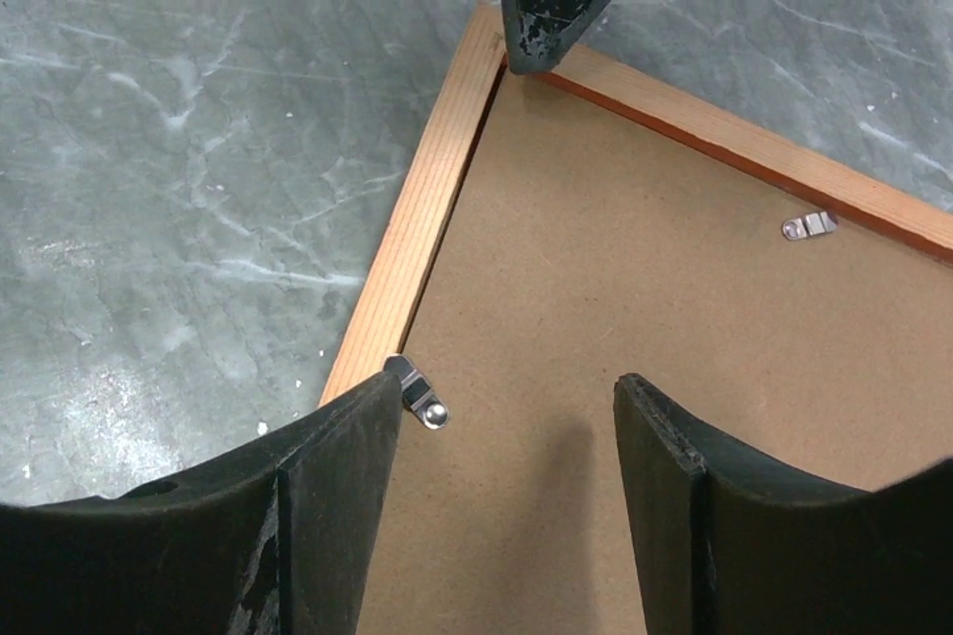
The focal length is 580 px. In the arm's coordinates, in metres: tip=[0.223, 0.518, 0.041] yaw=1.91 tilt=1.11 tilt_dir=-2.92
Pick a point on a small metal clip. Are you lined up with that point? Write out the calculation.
Small metal clip: pixel (422, 404)
Where the gripper would land if lowered straight down: (496, 392)
Gap right in the picture ≈ -0.020 m
Gap up in the picture ≈ -0.003 m
Picture right, in the arm's axes = (cos(yaw), sin(yaw)) = (cos(1.91), sin(1.91)) = (-0.333, 0.943)
Picture up, in the arm's axes = (-sin(yaw), cos(yaw)) = (-0.943, -0.333)
Move = gap right × picture right + gap up × picture up = -0.020 × (-0.333, 0.943) + (-0.003) × (-0.943, -0.333) = (0.009, -0.018) m
New position = tip + move = (0.223, 0.518) + (0.009, -0.018) = (0.232, 0.500) m
Length of the move = √(0.009² + (-0.018)²) = 0.02012 m
Lined up (within 0.02 m)? 0.02012 ≥ 0.02, so no
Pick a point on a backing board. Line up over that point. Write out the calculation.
Backing board: pixel (855, 357)
Where the gripper would land if lowered straight down: (496, 392)
Gap right in the picture ≈ 0.125 m
Gap up in the picture ≈ 0.015 m
Picture right, in the arm's axes = (cos(yaw), sin(yaw)) = (cos(1.91), sin(1.91)) = (-0.333, 0.943)
Picture up, in the arm's axes = (-sin(yaw), cos(yaw)) = (-0.943, -0.333)
Move = gap right × picture right + gap up × picture up = 0.125 × (-0.333, 0.943) + 0.015 × (-0.943, -0.333) = (-0.056, 0.113) m
New position = tip + move = (0.223, 0.518) + (-0.056, 0.113) = (0.167, 0.631) m
Length of the move = √((-0.056)² + 0.113²) = 0.126 m
Lined up to begin with (within 0.02 m)? 0.126 ≥ 0.02, so no
